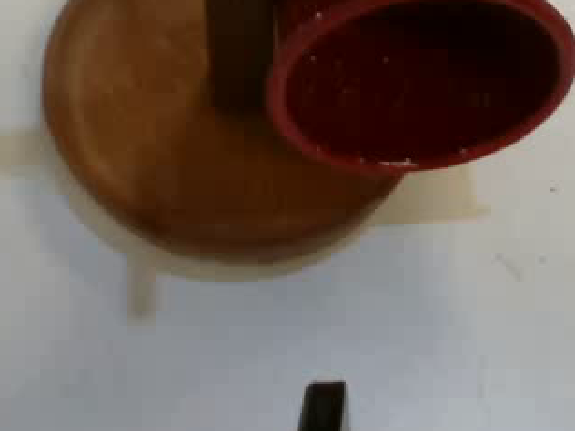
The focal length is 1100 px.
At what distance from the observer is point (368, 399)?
0.395m

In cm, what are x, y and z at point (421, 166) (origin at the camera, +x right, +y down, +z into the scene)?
(4.7, -1.7, 38.5)

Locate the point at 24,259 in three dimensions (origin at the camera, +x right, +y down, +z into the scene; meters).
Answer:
(-0.096, 0.016, 0.418)

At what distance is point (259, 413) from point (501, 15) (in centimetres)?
16.4

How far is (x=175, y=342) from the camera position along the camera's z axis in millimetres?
405

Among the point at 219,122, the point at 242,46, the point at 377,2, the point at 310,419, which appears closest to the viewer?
the point at 310,419

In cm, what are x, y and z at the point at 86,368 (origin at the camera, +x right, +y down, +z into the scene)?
(-7.1, 5.5, 40.1)

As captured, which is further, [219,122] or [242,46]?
[219,122]

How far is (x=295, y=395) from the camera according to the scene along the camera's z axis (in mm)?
397

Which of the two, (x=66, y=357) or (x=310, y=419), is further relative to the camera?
(x=66, y=357)

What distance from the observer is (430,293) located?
41.2cm

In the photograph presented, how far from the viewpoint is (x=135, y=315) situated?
409 mm

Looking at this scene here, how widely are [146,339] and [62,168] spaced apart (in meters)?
0.077

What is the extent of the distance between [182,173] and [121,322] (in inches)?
2.32

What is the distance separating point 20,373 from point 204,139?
0.107m

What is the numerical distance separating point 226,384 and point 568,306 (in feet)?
0.431

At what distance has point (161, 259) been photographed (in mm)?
418

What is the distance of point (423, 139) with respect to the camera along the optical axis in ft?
1.270

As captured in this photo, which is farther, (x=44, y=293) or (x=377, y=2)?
(x=44, y=293)

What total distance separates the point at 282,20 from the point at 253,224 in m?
0.093

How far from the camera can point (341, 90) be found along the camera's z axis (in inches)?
15.39

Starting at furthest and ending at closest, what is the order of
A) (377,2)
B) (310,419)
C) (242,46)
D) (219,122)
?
(219,122)
(242,46)
(377,2)
(310,419)

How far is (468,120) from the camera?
386 millimetres
